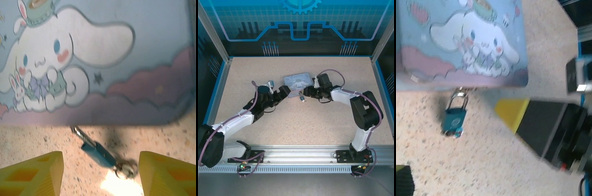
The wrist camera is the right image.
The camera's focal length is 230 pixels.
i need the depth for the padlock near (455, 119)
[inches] roughly 9.9 inches
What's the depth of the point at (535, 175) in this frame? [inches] roughly 16.9 inches
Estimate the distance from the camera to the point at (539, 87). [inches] roughly 19.1 inches
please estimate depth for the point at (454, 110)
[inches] roughly 9.8 inches
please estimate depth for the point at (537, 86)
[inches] roughly 18.8 inches
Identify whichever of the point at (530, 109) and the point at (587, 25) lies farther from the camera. the point at (587, 25)
